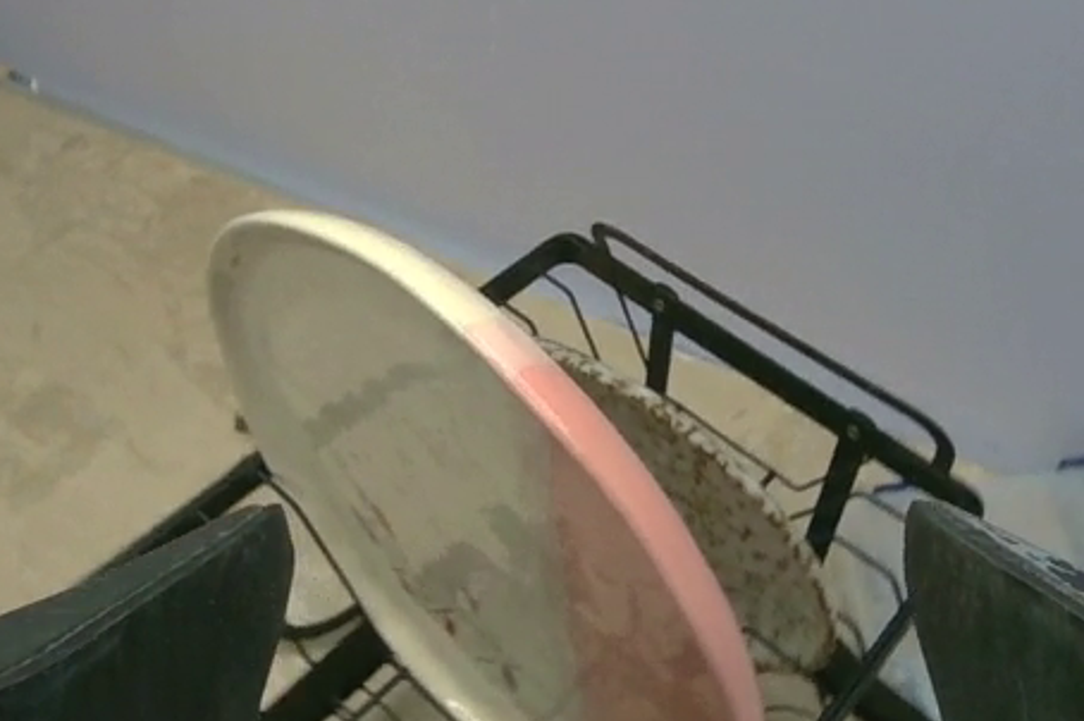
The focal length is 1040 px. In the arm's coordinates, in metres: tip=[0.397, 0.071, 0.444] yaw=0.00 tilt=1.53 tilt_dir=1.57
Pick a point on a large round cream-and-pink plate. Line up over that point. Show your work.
Large round cream-and-pink plate: at (497, 519)
Spot straight below the gripper: below the picture
Gap right in the picture: about -0.021 m
Gap up in the picture: about 0.057 m
Picture right, in the arm's axes = (cos(yaw), sin(yaw)) = (cos(0.00), sin(0.00)) = (1.000, 0.000)
Picture up, in the arm's axes = (-sin(yaw), cos(yaw)) = (0.000, 1.000)
Move = gap right * picture right + gap up * picture up = -0.021 * (1.000, 0.000) + 0.057 * (0.000, 1.000) = (-0.021, 0.057) m
New position = tip + move = (0.397, 0.071) + (-0.021, 0.057) = (0.376, 0.128) m
Length of the move = sqrt((-0.021)^2 + 0.057^2) = 0.061 m
Already lined up (within 0.02 m)? 0.061 >= 0.02, so no
